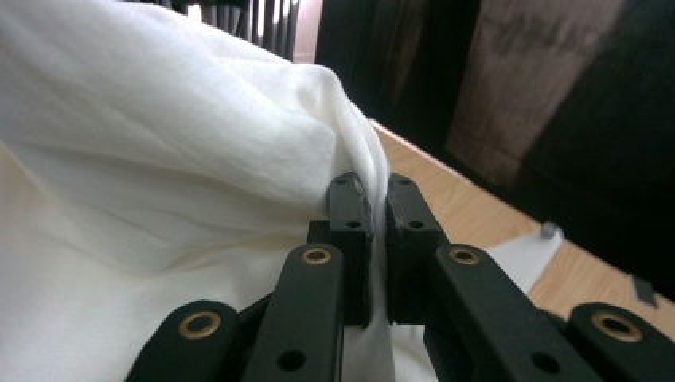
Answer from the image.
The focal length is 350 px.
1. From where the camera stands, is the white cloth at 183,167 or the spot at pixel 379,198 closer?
The spot at pixel 379,198.
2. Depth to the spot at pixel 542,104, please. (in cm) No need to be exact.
113 cm.
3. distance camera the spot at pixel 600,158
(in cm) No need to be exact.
105 cm.
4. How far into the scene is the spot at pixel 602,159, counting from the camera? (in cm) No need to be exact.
104 cm.
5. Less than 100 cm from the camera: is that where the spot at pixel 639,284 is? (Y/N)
Y.
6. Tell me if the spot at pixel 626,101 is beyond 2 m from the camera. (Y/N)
N.
